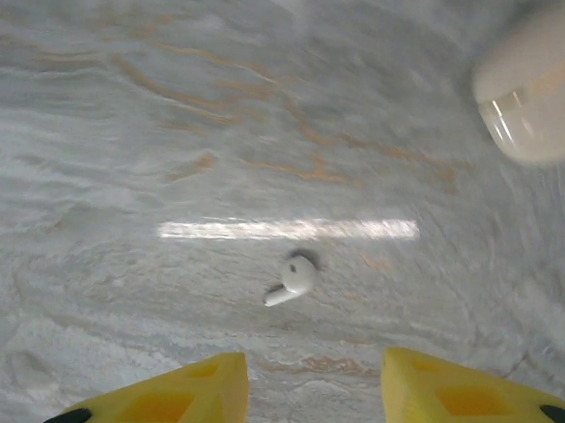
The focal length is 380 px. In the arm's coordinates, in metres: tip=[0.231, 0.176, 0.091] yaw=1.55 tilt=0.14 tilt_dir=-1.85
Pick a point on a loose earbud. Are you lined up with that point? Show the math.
Loose earbud: at (290, 280)
Where the gripper would land: (337, 233)
Error right in the image ≈ -0.021 m
Error up in the image ≈ -0.025 m
Image right, in the arm's axes = (cos(yaw), sin(yaw)) = (cos(1.55), sin(1.55)) = (0.021, 1.000)
Image up, in the arm's axes = (-sin(yaw), cos(yaw)) = (-1.000, 0.021)
Move = error right × image right + error up × image up = -0.021 × (0.021, 1.000) + (-0.025) × (-1.000, 0.021) = (0.025, -0.022) m
New position = tip + move = (0.231, 0.176) + (0.025, -0.022) = (0.256, 0.154) m
Distance to move = √(0.025² + (-0.022)²) = 0.033 m
Lined up (within 0.02 m)? 0.033 ≥ 0.02, so no
